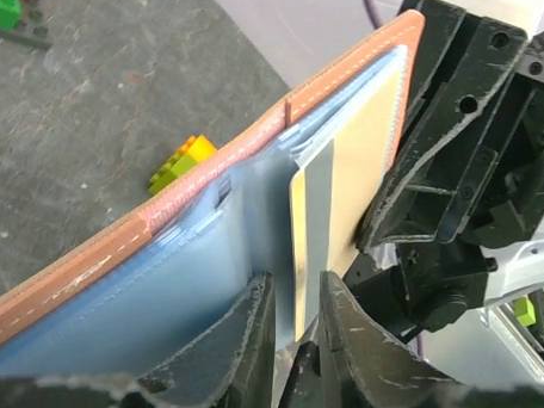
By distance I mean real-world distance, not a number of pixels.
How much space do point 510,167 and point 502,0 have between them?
0.12m

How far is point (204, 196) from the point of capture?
0.11 metres

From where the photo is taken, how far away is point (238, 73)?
0.62m

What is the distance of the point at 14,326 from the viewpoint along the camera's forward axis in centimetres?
9.3

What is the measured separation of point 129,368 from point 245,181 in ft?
0.16

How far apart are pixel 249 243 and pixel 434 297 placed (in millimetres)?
335

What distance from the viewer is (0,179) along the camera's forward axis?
12.92 inches

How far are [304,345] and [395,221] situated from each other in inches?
10.38

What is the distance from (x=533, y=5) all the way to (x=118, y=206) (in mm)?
293

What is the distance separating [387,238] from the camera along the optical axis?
0.21m

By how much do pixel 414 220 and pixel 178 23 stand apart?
433 mm

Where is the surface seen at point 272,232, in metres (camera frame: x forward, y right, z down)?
(0.134, 0.000, 0.007)

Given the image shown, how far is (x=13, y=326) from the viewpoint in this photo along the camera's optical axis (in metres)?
0.09

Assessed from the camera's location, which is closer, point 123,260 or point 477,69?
point 123,260

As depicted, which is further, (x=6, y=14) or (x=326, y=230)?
(x=6, y=14)

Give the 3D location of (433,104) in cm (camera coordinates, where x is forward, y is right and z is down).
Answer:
(21.2, 6.7, -4.1)

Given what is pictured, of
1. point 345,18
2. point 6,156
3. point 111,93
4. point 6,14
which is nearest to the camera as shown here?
point 6,156

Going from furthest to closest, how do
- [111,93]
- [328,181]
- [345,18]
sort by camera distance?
1. [345,18]
2. [111,93]
3. [328,181]

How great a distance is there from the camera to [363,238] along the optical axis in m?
0.18

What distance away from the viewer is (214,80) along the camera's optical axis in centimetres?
57.0

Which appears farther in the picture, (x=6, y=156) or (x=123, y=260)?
(x=6, y=156)

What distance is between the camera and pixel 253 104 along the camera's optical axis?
607 millimetres

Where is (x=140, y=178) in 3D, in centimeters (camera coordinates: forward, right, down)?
(41.3, -10.3, -2.0)
